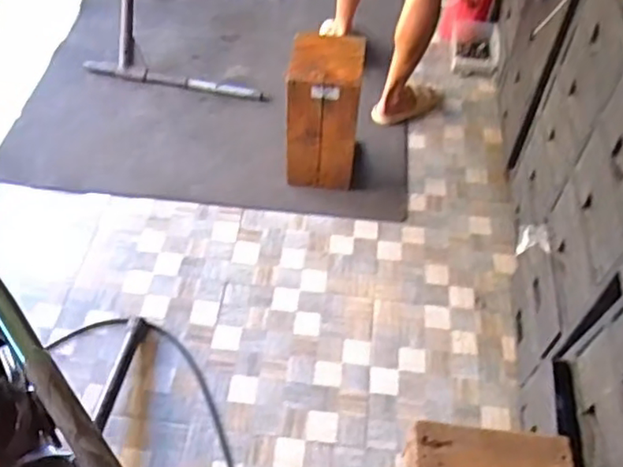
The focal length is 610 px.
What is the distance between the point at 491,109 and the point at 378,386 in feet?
3.566

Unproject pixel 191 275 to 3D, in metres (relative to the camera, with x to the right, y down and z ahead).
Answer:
(-0.319, 0.112, 1.630)

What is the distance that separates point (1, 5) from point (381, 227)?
4.827ft

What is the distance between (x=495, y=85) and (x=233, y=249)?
3.700 feet

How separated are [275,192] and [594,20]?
916 millimetres

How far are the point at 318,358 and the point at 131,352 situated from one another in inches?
17.61

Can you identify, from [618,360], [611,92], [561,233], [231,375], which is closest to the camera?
[618,360]

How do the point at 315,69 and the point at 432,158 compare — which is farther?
the point at 432,158

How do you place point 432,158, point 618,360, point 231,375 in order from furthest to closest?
point 432,158, point 231,375, point 618,360

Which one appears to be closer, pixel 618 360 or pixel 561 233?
pixel 618 360

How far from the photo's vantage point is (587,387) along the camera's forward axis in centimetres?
111.9

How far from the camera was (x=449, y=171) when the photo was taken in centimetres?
191.3

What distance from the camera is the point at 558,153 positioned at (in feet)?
4.891

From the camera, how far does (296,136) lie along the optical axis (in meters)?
1.677

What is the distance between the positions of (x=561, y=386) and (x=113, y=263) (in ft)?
3.700

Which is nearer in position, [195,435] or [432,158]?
[195,435]

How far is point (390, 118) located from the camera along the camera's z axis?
6.583 ft

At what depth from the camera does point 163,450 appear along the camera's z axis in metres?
1.344

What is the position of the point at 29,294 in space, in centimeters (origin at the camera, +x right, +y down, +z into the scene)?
(-70.8, 15.4, 154.4)

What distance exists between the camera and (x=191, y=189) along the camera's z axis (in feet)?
5.959

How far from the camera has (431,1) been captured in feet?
5.633

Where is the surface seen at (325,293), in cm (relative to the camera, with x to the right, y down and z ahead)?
(3.6, 15.6, 161.3)

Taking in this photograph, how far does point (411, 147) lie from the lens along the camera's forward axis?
1.978 meters
